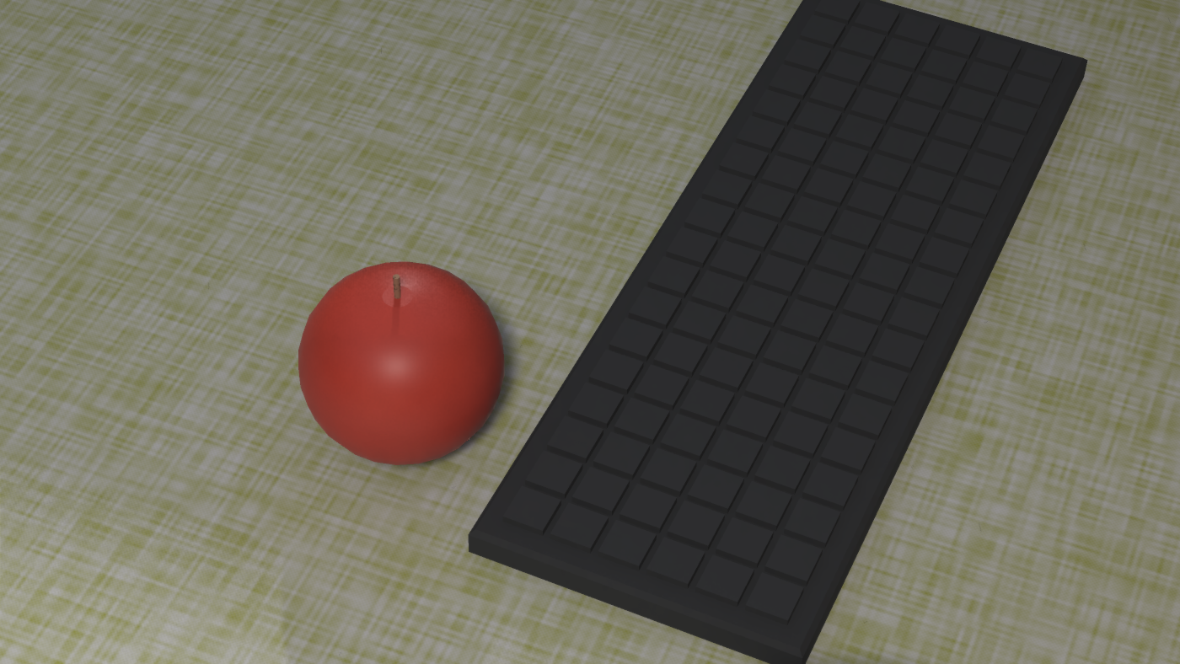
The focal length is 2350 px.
What is the Euclidean distance between point (683, 129) and the keyboard @ (785, 329) in m?
=> Approximately 0.141 meters.
In this image, is the keyboard @ (785, 329) over 1.4 meters away from the camera?
=> No.
How far is point (543, 334) from where the picture was taken in m?
=> Approximately 0.940 meters.
the depth at point (656, 537) in m?
=> Approximately 0.849 meters.
What's the z-distance of point (510, 200) from the camera in m?
=> Approximately 0.994 meters.
